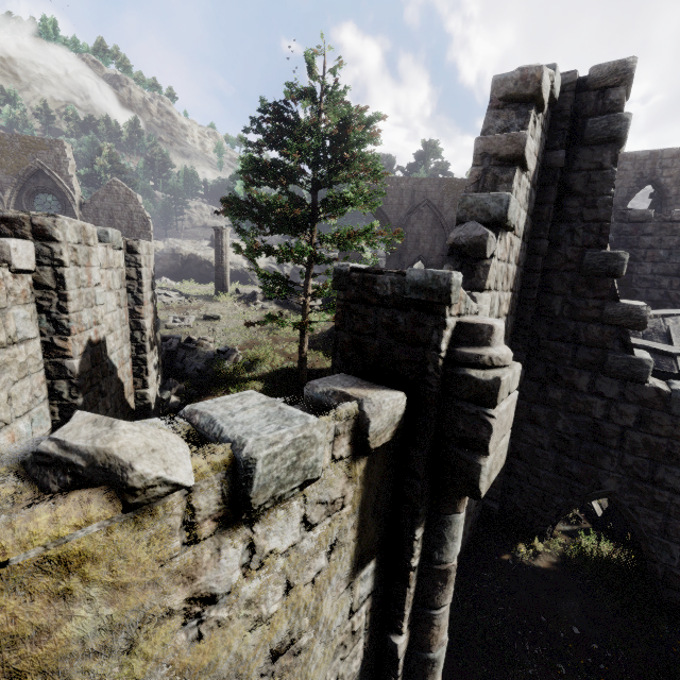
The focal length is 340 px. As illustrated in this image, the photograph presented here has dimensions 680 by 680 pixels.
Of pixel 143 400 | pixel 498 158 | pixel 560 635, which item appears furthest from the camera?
pixel 143 400

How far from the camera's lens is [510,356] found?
132 inches

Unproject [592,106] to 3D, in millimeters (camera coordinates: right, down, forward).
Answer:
(4729, -4370, 6371)

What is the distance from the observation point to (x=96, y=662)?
147cm

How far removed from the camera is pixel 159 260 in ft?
118

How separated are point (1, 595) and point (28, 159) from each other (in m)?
28.6

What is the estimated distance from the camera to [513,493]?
26.3ft

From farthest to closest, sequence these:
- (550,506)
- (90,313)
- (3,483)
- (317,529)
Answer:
(550,506) > (90,313) > (317,529) > (3,483)

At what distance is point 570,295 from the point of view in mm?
6871

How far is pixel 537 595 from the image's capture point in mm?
6652

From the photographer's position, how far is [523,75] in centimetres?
519

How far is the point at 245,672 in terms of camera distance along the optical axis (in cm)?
228

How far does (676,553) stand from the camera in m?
6.30

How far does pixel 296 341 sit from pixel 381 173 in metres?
9.36

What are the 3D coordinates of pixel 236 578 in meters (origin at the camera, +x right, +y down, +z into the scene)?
(-0.62, 1.44, 2.05)

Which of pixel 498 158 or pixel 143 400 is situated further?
pixel 143 400

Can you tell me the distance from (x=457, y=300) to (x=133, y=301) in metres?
8.66

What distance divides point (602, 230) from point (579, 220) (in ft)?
1.45

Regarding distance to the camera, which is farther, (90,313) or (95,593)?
(90,313)

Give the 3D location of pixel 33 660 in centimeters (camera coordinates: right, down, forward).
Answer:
(-116, 121, 129)

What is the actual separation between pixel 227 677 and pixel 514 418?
721 cm

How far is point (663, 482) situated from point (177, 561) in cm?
833
